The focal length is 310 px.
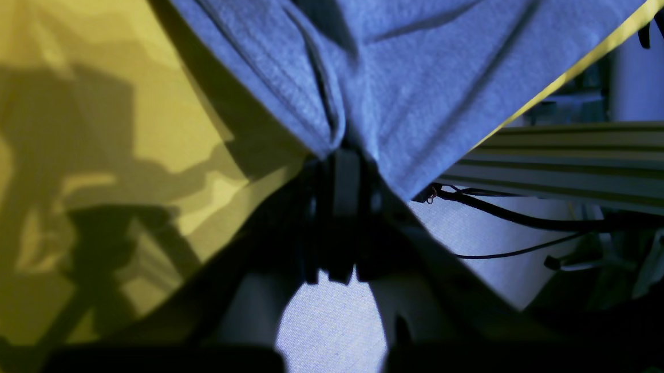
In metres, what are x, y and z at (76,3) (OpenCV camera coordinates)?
(-0.099, -0.071, 0.120)

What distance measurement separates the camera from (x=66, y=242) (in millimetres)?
133

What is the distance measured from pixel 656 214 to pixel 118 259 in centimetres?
40.0

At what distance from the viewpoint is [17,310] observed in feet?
0.42

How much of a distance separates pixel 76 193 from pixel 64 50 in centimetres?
5.7

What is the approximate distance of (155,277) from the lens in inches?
5.92

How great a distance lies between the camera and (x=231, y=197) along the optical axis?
0.514ft

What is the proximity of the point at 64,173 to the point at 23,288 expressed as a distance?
53 millimetres

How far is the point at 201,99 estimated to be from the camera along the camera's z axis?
144 millimetres

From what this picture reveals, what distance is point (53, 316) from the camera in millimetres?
136

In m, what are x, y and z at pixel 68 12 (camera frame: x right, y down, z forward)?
(-0.102, -0.067, 0.119)

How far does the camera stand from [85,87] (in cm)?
12.5

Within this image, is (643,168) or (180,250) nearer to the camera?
(180,250)

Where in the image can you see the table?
(74, 94)

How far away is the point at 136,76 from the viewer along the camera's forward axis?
13.2 centimetres

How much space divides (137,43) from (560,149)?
36.8 cm

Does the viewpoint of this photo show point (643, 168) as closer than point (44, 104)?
No

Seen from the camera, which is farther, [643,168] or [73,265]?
[643,168]
